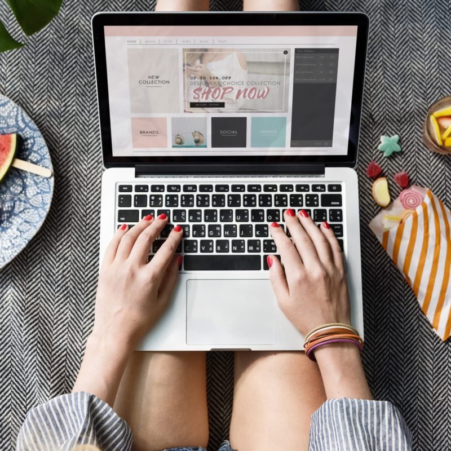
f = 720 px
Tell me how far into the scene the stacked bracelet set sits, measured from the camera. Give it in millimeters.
Judging by eye, the stacked bracelet set is 826 mm from the camera.

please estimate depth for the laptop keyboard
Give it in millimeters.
The laptop keyboard has a depth from the camera of 866 mm.

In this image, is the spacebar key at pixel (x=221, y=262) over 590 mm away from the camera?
yes

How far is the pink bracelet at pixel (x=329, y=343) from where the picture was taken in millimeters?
The camera is separated from the pink bracelet at pixel (x=329, y=343) by 827 mm.

